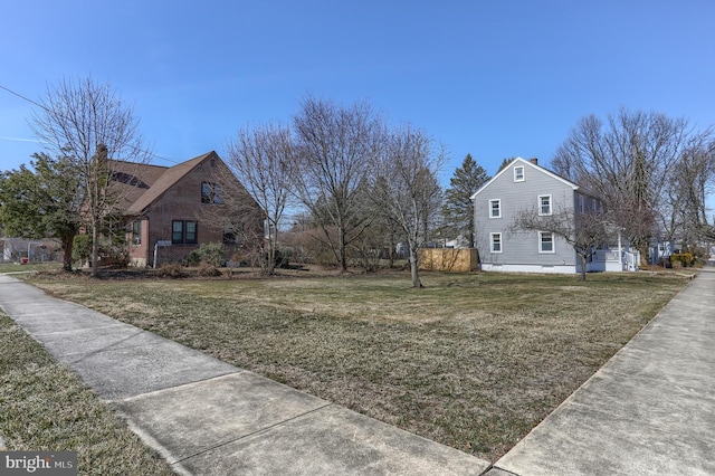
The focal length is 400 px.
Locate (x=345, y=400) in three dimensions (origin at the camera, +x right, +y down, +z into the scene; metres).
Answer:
(-0.11, 1.52, 3.71)

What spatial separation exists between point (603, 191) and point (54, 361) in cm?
3680

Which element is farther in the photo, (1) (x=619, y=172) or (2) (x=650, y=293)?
(1) (x=619, y=172)

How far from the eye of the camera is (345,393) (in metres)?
3.88

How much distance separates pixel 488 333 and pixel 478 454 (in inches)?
167

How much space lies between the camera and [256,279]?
18641 millimetres

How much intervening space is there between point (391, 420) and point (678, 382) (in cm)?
334

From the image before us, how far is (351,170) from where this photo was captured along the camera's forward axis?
23828mm

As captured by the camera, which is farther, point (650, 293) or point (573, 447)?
point (650, 293)

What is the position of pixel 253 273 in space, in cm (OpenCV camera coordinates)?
(-547, 184, 2083)

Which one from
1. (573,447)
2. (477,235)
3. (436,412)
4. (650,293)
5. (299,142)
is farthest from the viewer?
(477,235)

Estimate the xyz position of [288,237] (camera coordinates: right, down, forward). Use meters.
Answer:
(-4.68, -0.04, 27.06)

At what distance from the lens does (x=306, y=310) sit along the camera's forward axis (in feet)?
30.2

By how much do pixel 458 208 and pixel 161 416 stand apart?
1855 inches

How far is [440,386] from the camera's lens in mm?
4137

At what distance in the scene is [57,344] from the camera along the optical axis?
5.61m

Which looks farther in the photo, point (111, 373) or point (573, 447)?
point (111, 373)

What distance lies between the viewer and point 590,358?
5.29 m

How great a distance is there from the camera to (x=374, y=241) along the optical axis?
25.8 meters

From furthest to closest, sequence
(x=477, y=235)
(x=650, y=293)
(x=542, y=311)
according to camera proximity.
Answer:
(x=477, y=235) > (x=650, y=293) > (x=542, y=311)

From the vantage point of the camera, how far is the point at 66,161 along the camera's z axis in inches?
671

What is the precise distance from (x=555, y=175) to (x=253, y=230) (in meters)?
18.9

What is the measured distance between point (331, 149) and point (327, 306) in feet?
50.8
